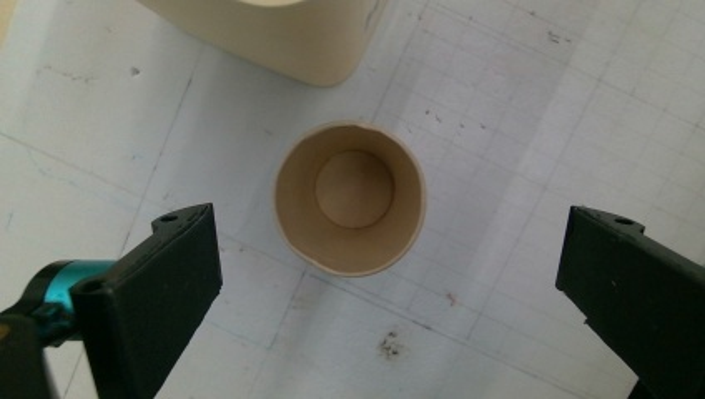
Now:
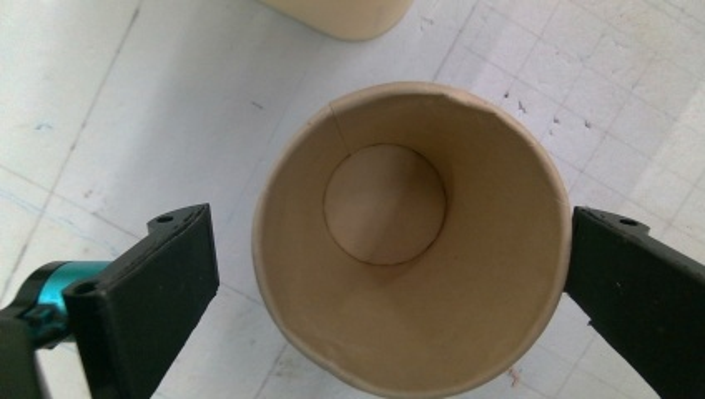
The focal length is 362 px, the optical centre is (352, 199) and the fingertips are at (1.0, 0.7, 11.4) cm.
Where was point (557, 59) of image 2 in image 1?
[458, 86]
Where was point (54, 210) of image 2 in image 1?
[145, 209]
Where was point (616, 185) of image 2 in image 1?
[505, 165]
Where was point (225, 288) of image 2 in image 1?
[255, 252]
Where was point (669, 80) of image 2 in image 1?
[532, 94]
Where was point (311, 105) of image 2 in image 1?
[301, 130]
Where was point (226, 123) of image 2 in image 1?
[249, 145]
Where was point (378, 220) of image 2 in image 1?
[351, 200]
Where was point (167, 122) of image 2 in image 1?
[212, 147]
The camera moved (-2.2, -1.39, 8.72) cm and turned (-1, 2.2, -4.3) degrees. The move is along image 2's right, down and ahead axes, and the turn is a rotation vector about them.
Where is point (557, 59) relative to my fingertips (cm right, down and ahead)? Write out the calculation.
In image 1: (458, 86)
Lens distortion: small
With the camera's turn undone = (458, 86) rotated by (1, -2.2, 4.3) degrees = (452, 88)
Disparity in x = 452 - 557 = -105 px
Pixels from centre = 452 - 352 = 100 px
Depth = (focal length * move right - pixels from centre * move ahead) / disparity = (362 * (-2.2) - 100 * 8.72) / (-105) = (-796.4 - 872) / (-105) = -1668.4 / (-105) = 15.9 cm
Right of the camera = (x - centre x) * depth / focal length = (557 - 352) * 15.9 / 362 = 9.0 cm
Down from the camera = (y - centre y) * depth / focal length = (59 - 199) * 15.9 / 362 = -6.1 cm
From the fingertips = (right, down, depth) - fingertips = (9.0, -6.1, 15.9) - (1.0, 0.7, 11.4) = (8.0, -6.8, 4.5) cm
Between the fingers? no
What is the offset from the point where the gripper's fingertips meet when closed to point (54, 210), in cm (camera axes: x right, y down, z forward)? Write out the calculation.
In image 1: (145, 209)
Lens distortion: small
With the camera's turn undone = (145, 209) rotated by (1, -2.2, 4.3) degrees = (126, 186)
Disparity in x = 126 - 54 = 72 px
Pixels from centre = 126 - 352 = -226 px
Depth = (focal length * move right - pixels from centre * move ahead) / disparity = (362 * (-2.2) - (-226) * 8.72) / 72 = (-796.4 - (-1970.72)) / 72 = 1174.32 / 72 = 16.3 cm
Right of the camera: about -13.6 cm
Down from the camera: about 0.5 cm
From the fingertips = (right, down, depth) - fingertips = (-13.6, 0.5, 16.3) - (1.0, 0.7, 11.4) = (-14.6, -0.2, 4.9) cm
Between the fingers? no
